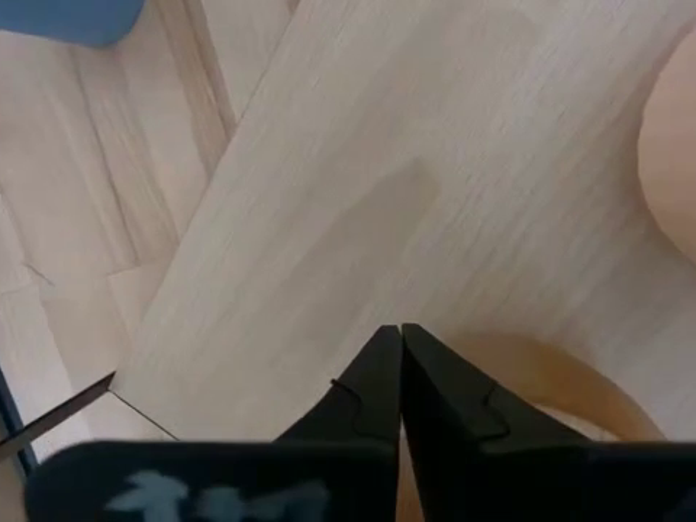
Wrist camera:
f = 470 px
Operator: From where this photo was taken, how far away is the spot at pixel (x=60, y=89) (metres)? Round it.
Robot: ~0.22 metres.
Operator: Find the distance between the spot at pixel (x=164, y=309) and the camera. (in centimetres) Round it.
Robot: ~18 centimetres.
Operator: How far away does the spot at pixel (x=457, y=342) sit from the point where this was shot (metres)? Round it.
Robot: ~0.16 metres.
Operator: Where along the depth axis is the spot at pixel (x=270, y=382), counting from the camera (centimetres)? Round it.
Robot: ~18 centimetres.
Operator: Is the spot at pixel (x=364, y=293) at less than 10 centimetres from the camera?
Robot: No.
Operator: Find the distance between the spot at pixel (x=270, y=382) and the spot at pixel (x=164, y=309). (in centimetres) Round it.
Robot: ~5 centimetres.
